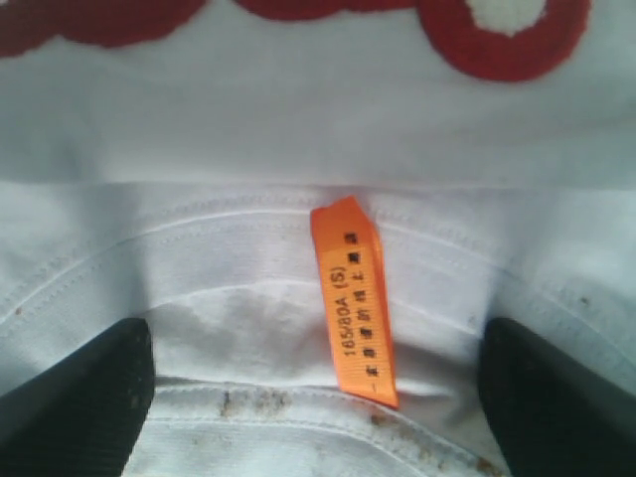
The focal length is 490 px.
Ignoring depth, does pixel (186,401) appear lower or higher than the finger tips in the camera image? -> lower
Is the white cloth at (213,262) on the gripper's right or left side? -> left
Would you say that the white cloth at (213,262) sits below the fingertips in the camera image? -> no
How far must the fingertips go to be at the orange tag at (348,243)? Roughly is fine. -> 3 centimeters
